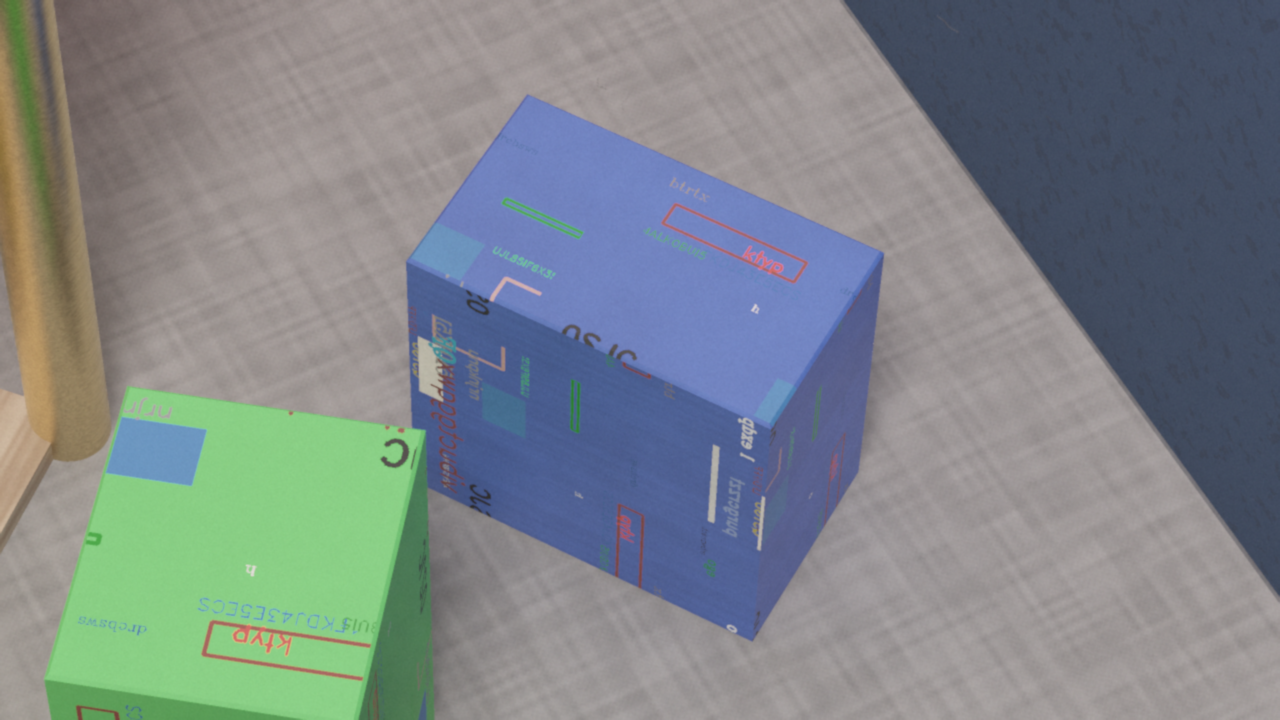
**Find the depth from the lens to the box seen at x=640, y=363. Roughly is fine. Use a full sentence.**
The estimated depth of the box seen at x=640, y=363 from the camera is 0.93 m.

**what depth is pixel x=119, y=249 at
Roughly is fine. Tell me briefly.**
Along the camera's viewing axis, pixel x=119, y=249 is 1.06 m out.

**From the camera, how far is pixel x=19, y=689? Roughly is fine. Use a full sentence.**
Relative to the camera, pixel x=19, y=689 sits at a depth of 0.98 m.

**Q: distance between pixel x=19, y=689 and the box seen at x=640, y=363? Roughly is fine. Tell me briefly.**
Pixel x=19, y=689 and the box seen at x=640, y=363 are 0.17 m apart.

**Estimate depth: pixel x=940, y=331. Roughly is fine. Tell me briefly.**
Pixel x=940, y=331 is at a depth of 1.05 m.

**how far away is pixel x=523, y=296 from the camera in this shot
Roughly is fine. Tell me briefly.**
Pixel x=523, y=296 sits 0.94 m from the camera.

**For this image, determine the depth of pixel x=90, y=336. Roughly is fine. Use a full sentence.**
In this image, the depth of pixel x=90, y=336 is roughly 0.99 m.

